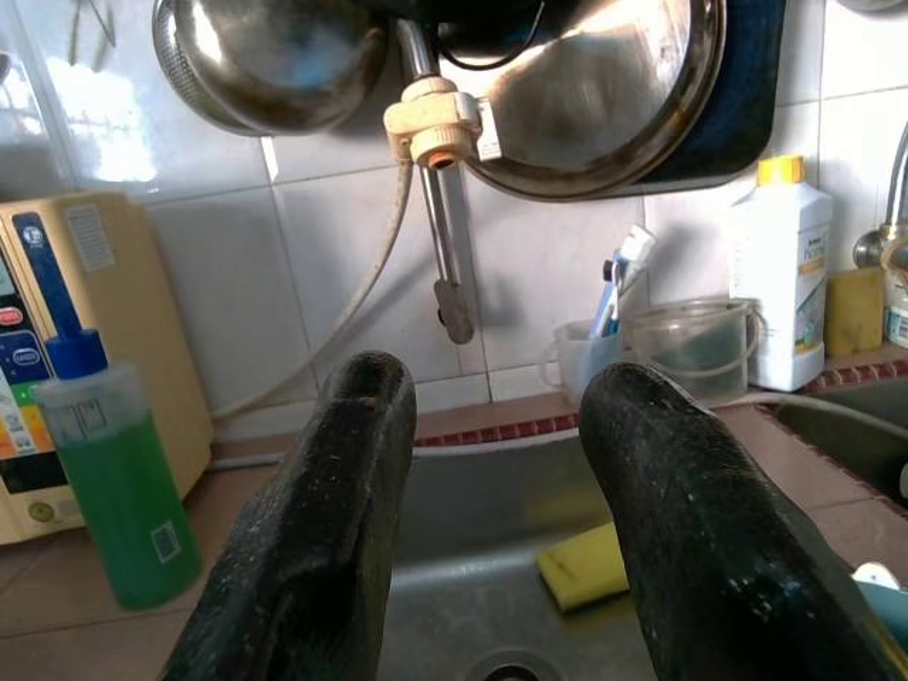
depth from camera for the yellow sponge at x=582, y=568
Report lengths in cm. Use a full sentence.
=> Along the camera's viewing axis, the yellow sponge at x=582, y=568 is 56.8 cm out.
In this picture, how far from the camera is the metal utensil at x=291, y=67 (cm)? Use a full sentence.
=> The metal utensil at x=291, y=67 appears at a camera distance of 44.4 cm.
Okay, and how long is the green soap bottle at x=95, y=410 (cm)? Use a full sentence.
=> Based on the photo, the length of the green soap bottle at x=95, y=410 is estimated at 19.9 cm.
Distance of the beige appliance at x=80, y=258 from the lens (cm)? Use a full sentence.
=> The estimated depth of the beige appliance at x=80, y=258 from the camera is 41.9 cm.
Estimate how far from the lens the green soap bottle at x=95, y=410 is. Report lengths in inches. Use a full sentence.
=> Measured from the camera, the green soap bottle at x=95, y=410 is 14.4 in away.
